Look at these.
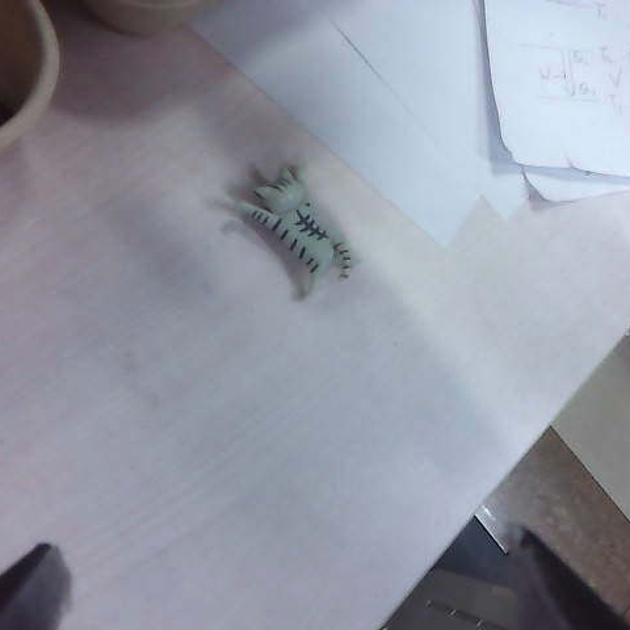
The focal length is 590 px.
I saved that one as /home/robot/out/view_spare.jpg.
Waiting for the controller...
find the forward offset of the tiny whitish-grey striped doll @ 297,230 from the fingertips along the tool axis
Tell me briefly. 18.2 centimetres.
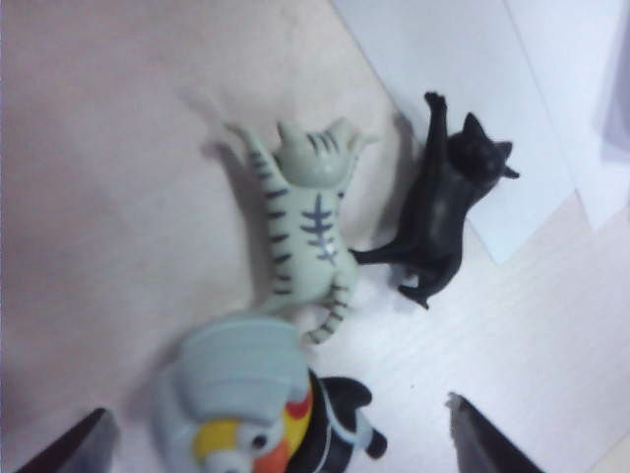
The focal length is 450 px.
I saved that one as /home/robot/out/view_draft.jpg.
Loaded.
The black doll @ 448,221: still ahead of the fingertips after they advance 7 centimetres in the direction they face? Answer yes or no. No
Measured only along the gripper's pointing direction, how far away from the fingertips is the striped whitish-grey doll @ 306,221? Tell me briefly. About 3.5 centimetres along the axis.
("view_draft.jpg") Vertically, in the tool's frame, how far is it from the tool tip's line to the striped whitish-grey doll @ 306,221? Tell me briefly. I'd say 2.9 centimetres up.
